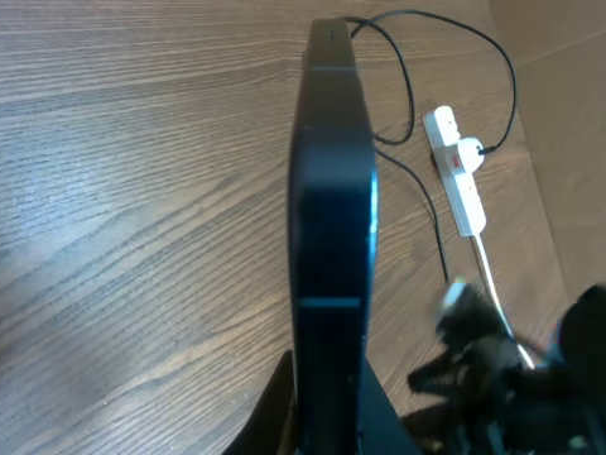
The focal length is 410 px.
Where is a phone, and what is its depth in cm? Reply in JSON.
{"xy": [335, 215], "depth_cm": 5.2}
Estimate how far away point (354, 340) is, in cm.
6.0
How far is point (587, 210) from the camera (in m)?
0.890
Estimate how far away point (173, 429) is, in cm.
31.8
